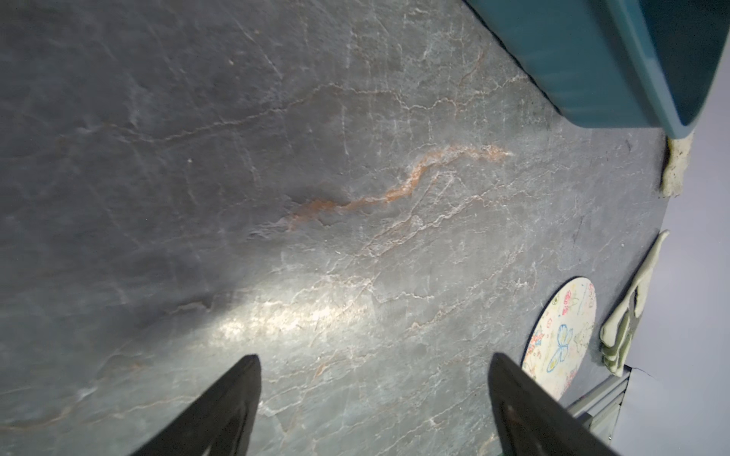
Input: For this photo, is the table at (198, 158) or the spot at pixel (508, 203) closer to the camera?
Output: the table at (198, 158)
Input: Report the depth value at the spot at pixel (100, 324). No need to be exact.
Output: 94 millimetres
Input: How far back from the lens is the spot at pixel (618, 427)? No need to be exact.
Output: 561 millimetres
